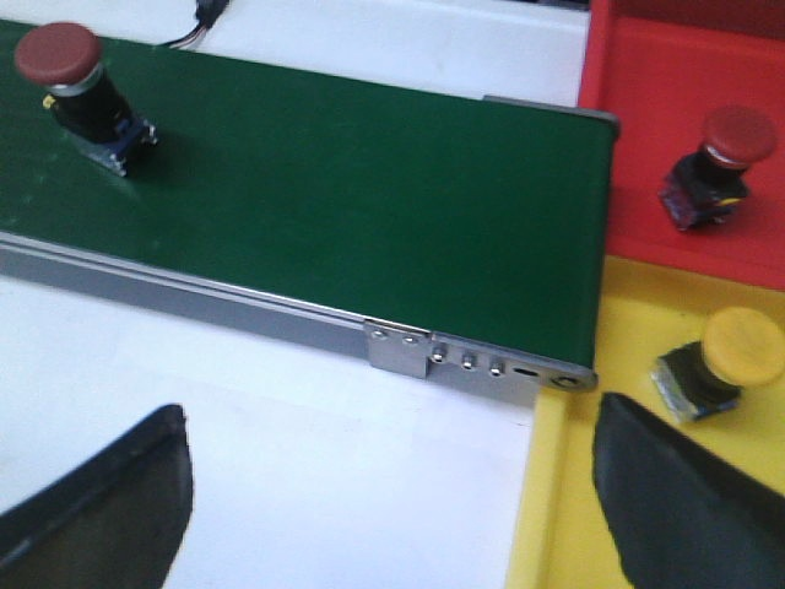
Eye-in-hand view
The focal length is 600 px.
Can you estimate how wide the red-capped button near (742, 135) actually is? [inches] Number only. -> 1.5
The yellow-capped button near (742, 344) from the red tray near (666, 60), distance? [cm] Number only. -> 26.5
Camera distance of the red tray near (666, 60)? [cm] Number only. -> 45.7
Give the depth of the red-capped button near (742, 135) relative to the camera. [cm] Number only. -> 33.2
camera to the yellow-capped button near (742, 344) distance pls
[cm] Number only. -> 28.1
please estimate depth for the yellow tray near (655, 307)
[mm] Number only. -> 367
